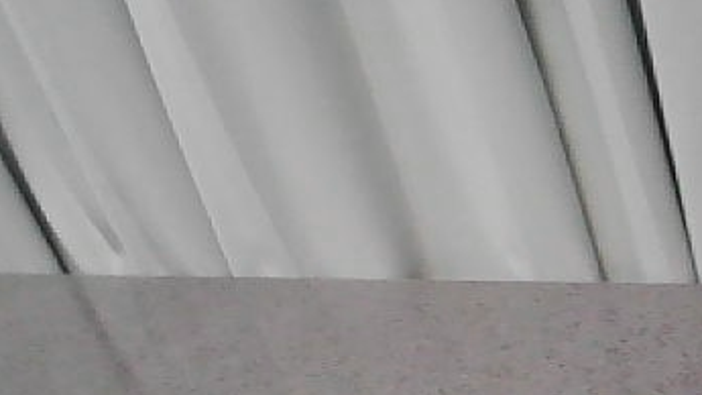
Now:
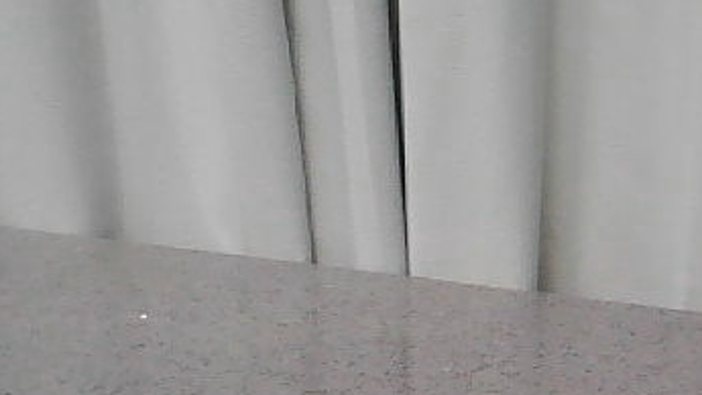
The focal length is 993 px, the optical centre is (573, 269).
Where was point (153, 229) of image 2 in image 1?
[451, 262]
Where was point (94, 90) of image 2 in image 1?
[374, 145]
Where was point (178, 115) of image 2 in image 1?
[451, 159]
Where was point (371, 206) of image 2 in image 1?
[649, 223]
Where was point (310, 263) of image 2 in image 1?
[600, 282]
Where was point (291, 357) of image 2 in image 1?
out of view
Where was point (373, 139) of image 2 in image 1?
[640, 159]
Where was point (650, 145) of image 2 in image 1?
out of view
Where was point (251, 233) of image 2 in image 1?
[539, 260]
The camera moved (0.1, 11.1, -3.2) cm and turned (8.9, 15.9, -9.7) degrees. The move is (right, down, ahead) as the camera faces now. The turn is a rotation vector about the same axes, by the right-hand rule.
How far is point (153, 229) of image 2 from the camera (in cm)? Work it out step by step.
Match in image 1: (451, 262)
Lens distortion: small
With the camera's turn undone = (451, 262) rotated by (-8.9, -15.9, 9.7) degrees = (141, 376)
Disparity in y = 376 - 229 = 147 px
Pixels from centre = 376 - 269 = 107 px
Depth = (focal length * move down - pixels from centre * move ahead) / disparity = (993 * 11.1 - 107 * (-3.2)) / 147 = (11022.3 - (-342.4)) / 147 = 11364.7 / 147 = 77.3 cm
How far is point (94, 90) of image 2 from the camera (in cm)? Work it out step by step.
Match in image 1: (374, 145)
Lens distortion: small
With the camera's turn undone = (374, 145) rotated by (-8.9, -15.9, 9.7) degrees = (80, 236)
Disparity in y = 236 - 90 = 146 px
Pixels from centre = 236 - 269 = -33 px
Depth = (focal length * move down - pixels from centre * move ahead) / disparity = (993 * 11.1 - (-33) * (-3.2)) / 146 = (11022.3 - 105.6) / 146 = 10916.7 / 146 = 74.8 cm
